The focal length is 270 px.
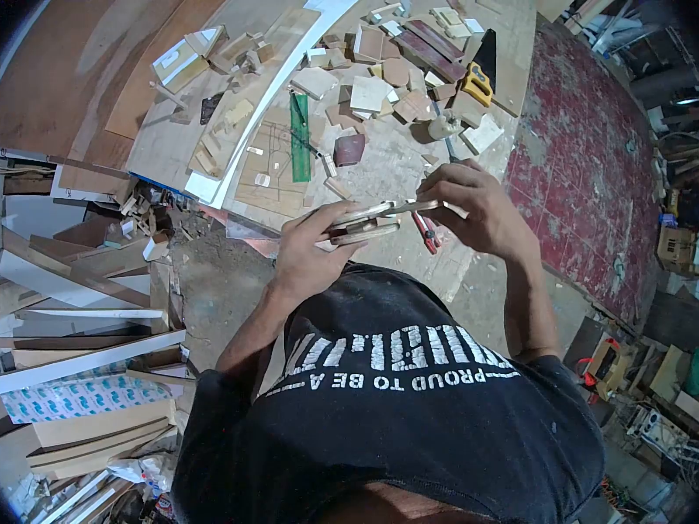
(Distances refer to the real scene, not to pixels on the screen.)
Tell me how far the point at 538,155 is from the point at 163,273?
245.6cm

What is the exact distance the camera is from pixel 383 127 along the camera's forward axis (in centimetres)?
65.9

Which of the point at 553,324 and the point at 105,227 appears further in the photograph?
the point at 105,227

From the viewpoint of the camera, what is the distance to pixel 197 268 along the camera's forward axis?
1.423 metres

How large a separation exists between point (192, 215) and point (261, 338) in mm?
1357

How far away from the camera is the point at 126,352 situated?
3.751 ft

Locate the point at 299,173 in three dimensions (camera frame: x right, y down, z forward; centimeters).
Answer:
(-12.9, -22.8, 65.8)

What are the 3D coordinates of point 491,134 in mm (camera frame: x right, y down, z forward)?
(421, -384, 657)

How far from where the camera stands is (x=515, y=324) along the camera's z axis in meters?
0.323

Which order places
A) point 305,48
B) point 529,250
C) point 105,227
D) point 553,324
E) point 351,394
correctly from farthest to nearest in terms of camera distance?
point 105,227
point 305,48
point 553,324
point 529,250
point 351,394

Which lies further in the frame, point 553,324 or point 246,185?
point 246,185

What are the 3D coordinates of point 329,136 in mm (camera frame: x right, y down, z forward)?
(-53, -332, 654)

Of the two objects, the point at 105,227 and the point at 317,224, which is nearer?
the point at 317,224

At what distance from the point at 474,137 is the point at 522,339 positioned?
1.898ft

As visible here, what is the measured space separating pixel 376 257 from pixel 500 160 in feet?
1.624

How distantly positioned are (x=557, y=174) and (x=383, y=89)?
1.448 m

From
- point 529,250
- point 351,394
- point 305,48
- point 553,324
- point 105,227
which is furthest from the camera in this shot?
point 105,227

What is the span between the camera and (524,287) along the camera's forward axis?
27.9 centimetres

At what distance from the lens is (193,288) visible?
143.3 centimetres

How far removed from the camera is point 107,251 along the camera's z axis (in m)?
1.036

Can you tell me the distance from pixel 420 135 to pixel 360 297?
530mm

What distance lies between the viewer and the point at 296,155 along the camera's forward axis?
650mm

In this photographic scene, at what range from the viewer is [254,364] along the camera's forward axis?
0.340 m
